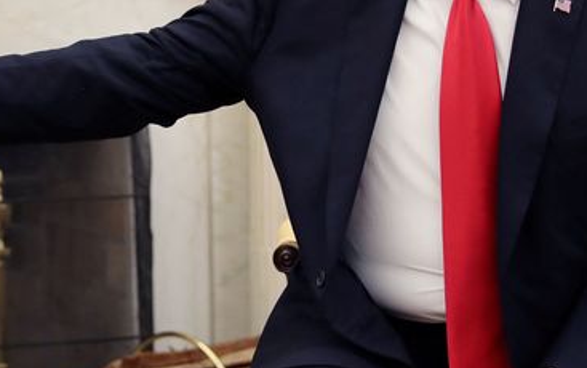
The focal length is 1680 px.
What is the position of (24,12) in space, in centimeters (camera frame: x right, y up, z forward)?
(-68, 43, 420)

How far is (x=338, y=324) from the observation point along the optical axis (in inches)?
88.9

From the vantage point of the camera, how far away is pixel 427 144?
228 centimetres

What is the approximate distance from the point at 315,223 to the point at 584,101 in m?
0.39

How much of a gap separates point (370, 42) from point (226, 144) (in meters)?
2.08

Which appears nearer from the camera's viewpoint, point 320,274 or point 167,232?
point 320,274

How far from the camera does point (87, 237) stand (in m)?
4.26

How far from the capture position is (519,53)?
2262 millimetres

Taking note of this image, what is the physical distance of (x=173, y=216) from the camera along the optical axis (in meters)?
4.39

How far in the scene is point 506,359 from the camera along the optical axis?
2.27m

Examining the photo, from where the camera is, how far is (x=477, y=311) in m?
2.25

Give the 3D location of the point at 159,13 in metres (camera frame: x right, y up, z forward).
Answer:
(-0.34, 0.44, 4.29)

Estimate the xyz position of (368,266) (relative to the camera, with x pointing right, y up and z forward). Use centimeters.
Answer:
(10, -11, 231)

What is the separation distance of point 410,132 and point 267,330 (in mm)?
343

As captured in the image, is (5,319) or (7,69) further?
(5,319)

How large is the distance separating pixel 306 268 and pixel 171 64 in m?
0.35

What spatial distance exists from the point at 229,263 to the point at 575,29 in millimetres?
2236

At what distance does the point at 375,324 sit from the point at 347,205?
0.16 meters

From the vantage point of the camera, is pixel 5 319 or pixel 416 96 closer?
pixel 416 96

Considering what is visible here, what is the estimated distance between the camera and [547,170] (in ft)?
7.41

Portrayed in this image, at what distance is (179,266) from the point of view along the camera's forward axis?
4.41m
